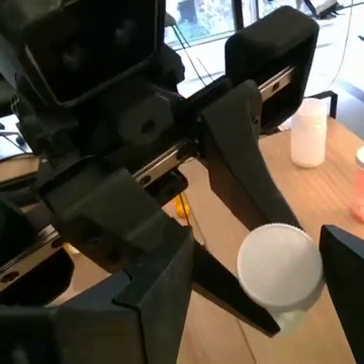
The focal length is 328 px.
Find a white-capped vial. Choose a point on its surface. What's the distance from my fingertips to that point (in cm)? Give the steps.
Where the fingertips would meet: pixel (263, 237), depth ≈ 10.9 cm
White-capped vial: pixel (281, 268), depth ≈ 9.9 cm
Ahead = object depth − fingertip depth = 9.9 − 10.9 = -1.0 cm
Right of the fingertips ≈ 0.5 cm
Down from the fingertips ≈ 0.8 cm
Distance = √(ahead² + right² + down²) = √((-1.0)² + 0.5² + 0.8²) = 1.4 cm
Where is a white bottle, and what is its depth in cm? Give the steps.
Pixel: (309, 130)
Opposite edges: (309, 98), (309, 168)
Size in pixels = 168 − 98 = 70 px
Actual size ≈ 6.7 cm
Depth = focal length × actual size ÷ size in pixels = 328 × 6.7 ÷ 70 = 31.4 cm
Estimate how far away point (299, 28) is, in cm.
16.0
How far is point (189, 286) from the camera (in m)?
0.095
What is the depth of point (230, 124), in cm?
14.1
